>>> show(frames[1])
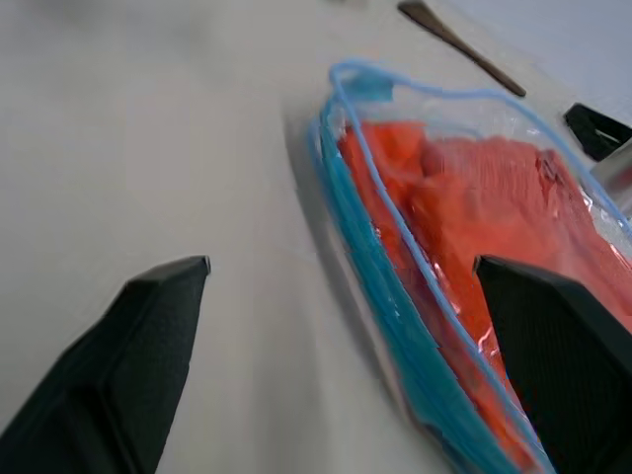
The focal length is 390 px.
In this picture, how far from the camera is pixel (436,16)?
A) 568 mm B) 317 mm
A
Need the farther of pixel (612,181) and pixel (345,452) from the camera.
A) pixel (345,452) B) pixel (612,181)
B
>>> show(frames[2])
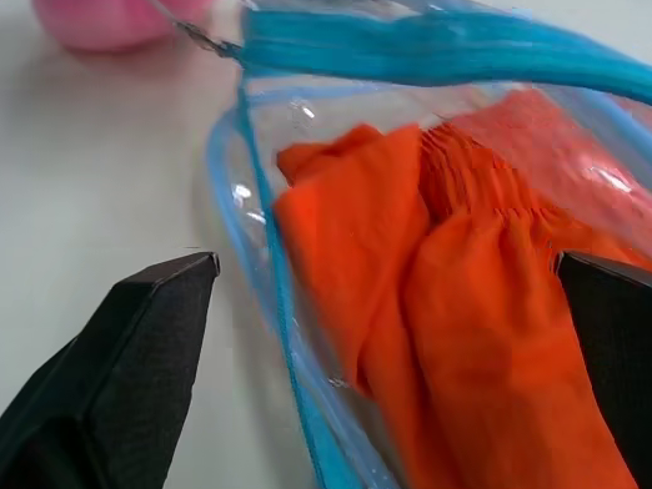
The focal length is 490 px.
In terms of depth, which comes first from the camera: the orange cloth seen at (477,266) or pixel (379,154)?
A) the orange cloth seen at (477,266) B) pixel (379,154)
A
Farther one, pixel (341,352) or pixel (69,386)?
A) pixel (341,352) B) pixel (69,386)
A
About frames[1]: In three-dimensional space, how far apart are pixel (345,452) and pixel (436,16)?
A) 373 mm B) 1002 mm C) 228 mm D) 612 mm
D
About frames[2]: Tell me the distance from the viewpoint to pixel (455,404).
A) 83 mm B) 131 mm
B
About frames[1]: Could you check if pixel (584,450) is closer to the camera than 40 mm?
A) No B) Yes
A
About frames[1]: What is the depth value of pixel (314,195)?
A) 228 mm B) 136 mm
A
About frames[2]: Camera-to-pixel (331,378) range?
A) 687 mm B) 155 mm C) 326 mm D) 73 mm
B
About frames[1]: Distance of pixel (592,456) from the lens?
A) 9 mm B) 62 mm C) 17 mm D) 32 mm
B
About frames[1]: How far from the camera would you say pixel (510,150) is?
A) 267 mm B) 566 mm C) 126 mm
A
